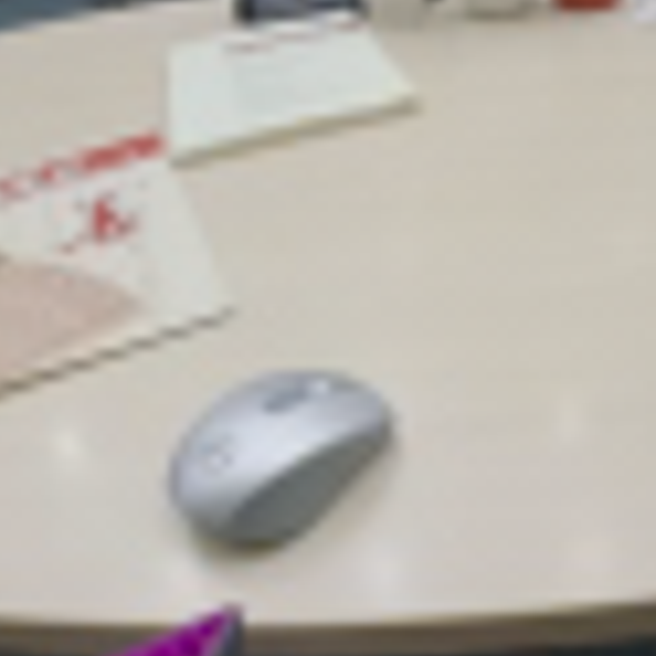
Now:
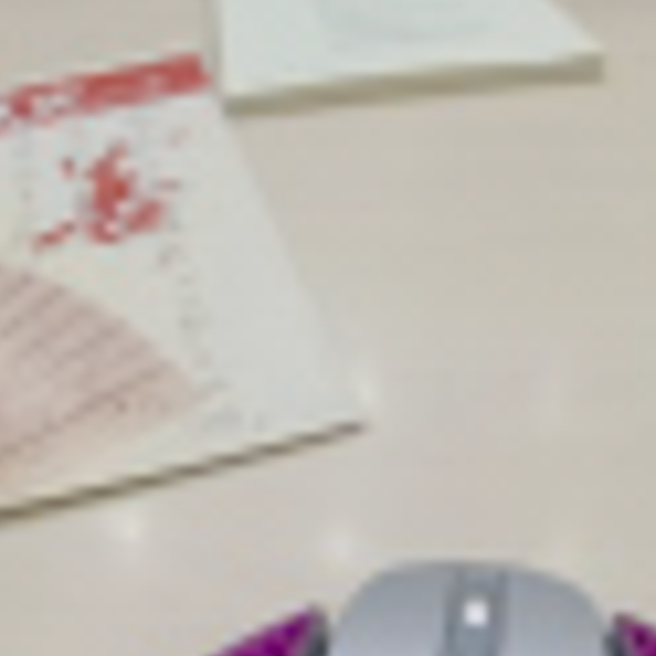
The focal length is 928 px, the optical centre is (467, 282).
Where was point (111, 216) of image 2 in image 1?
[104, 231]
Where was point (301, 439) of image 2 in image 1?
[203, 323]
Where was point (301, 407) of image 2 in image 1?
[204, 308]
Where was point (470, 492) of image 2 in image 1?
[287, 337]
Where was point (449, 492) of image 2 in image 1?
[276, 338]
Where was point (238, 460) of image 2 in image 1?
[170, 336]
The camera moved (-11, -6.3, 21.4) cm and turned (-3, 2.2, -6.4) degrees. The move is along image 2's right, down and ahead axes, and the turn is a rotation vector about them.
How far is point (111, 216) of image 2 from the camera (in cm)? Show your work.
In image 1: (104, 231)
Lens distortion: too large to triangulate
Depth ≈ 33.6 cm
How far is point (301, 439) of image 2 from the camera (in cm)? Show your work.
In image 1: (203, 323)
Lens distortion: too large to triangulate
Depth ≈ 25.4 cm
